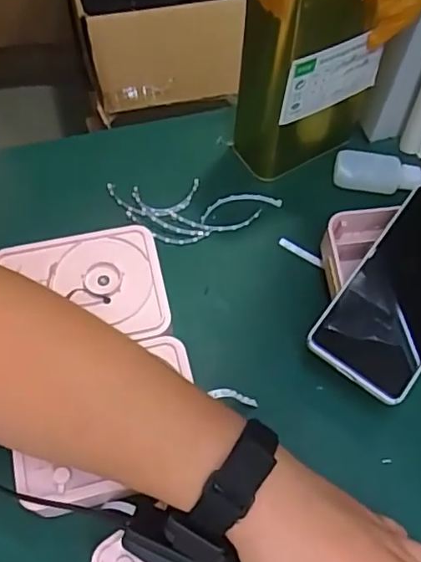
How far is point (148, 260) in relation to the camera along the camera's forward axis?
0.447 m

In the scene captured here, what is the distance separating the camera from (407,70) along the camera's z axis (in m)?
0.478

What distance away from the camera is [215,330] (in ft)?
1.589

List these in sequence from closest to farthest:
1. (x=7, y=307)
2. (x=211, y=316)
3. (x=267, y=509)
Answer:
1. (x=267, y=509)
2. (x=7, y=307)
3. (x=211, y=316)

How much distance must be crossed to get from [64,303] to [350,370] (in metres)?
0.198

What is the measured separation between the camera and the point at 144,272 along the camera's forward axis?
0.445 m

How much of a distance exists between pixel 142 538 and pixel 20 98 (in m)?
1.462

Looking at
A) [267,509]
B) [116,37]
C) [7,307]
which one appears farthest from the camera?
[116,37]

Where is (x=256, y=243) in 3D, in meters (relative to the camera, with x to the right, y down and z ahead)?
(0.040, -0.033, 0.506)

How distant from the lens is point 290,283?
49.5 centimetres

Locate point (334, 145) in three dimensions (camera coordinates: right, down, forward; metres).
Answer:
(0.122, -0.133, 0.564)

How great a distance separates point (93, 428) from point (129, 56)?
99.3cm

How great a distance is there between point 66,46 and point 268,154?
1.047 meters

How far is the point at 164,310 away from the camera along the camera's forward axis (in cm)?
43.2

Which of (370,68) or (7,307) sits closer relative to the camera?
(7,307)

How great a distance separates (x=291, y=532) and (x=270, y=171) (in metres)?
0.327

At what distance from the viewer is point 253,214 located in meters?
0.518

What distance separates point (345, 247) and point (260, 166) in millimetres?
124

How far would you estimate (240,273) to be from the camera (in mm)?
499

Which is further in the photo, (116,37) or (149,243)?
(116,37)

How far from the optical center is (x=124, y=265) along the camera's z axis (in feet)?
1.462

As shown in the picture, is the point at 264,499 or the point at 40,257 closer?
the point at 264,499

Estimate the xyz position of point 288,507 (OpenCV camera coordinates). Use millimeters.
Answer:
(41, 119, 303)
